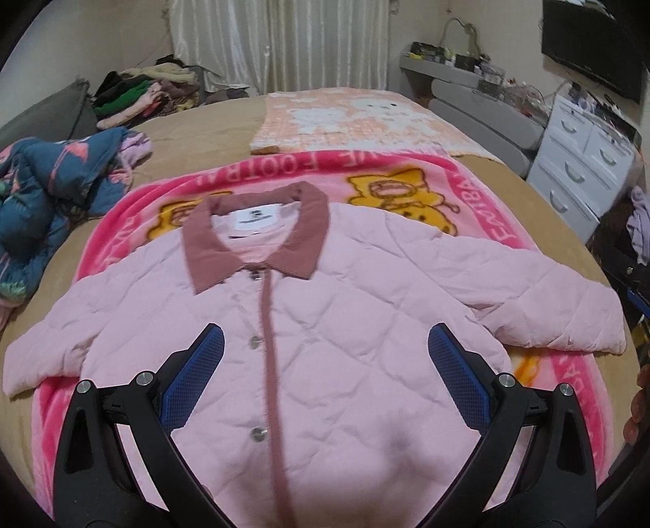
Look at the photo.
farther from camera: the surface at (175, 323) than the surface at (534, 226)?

no

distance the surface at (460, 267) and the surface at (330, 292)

6.7 in

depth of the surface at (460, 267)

11.4 in

